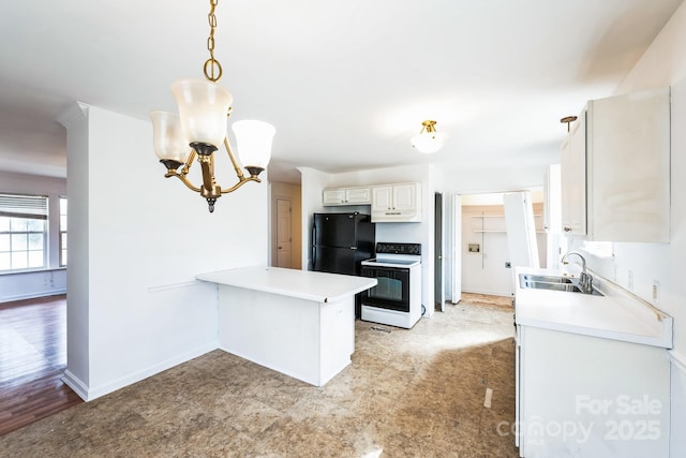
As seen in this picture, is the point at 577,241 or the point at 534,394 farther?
the point at 577,241

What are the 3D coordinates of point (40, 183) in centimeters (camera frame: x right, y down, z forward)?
(-591, -88, 562)

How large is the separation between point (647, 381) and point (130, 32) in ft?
10.2

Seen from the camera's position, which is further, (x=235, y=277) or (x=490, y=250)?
(x=490, y=250)

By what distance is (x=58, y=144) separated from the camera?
3.33 meters

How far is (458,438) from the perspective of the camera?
1888 millimetres

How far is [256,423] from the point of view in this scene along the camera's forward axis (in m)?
2.04

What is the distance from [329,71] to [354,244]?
106 inches

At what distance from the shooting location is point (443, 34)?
1469mm

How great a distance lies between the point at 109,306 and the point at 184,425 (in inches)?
46.7

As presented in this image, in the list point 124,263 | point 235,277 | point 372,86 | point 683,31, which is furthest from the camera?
point 235,277

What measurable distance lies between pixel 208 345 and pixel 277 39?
3.07 m

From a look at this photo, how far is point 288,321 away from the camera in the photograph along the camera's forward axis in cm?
271

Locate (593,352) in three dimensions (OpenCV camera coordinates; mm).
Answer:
(1295, 638, 1492)

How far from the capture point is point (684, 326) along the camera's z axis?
4.13ft

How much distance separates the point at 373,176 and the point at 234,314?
2.98 meters

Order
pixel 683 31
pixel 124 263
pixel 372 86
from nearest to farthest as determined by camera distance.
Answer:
pixel 683 31, pixel 372 86, pixel 124 263

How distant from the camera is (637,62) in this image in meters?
1.68

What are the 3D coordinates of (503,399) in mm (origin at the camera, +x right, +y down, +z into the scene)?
(1279, 1361, 2303)

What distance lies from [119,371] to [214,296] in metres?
1.03

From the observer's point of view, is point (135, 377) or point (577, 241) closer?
point (135, 377)

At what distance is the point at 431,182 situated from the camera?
440cm

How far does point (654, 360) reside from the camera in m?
1.40
